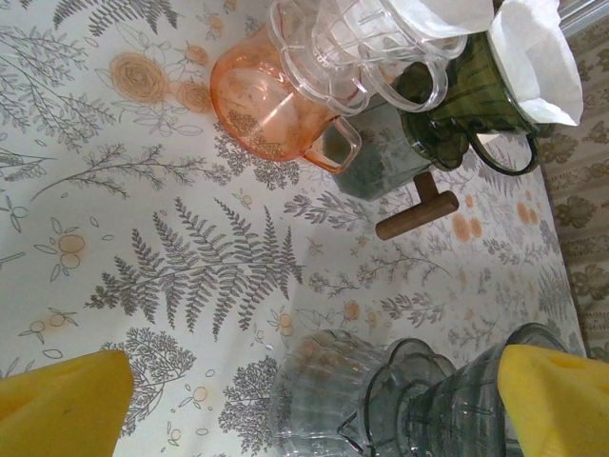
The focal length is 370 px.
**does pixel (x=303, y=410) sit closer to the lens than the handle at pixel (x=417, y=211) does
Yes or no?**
Yes

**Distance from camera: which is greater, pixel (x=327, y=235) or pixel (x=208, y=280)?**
pixel (x=327, y=235)

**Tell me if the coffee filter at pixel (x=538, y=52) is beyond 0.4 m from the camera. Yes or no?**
No

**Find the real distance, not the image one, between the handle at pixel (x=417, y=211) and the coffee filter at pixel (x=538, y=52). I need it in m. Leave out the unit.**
0.151

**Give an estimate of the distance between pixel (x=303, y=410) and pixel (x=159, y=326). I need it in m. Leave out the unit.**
0.107

